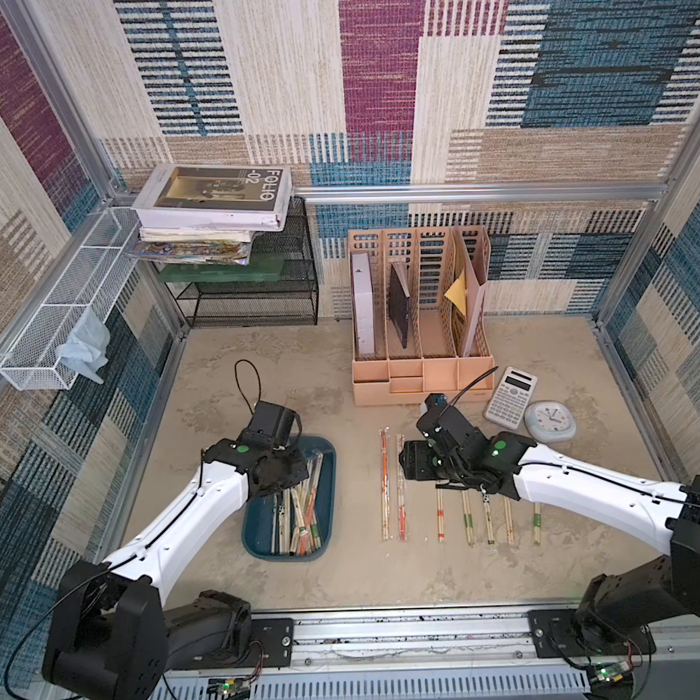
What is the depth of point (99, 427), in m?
0.919
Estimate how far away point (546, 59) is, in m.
0.782
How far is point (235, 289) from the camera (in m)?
1.181
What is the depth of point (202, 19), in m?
0.723
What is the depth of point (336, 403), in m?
1.066
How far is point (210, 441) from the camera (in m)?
1.012
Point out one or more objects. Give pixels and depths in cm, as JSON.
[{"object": "white binder in organizer", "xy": [363, 289], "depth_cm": 100.9}, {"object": "stack of colourful magazines", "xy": [238, 251], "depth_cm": 81.7}, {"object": "black notebook in organizer", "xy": [398, 279], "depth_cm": 107.3}, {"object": "white folio book", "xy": [170, 196], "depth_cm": 84.2}, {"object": "pink desk file organizer", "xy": [420, 324], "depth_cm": 120.2}, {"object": "green folder on rack", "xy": [255, 270], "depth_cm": 97.0}]
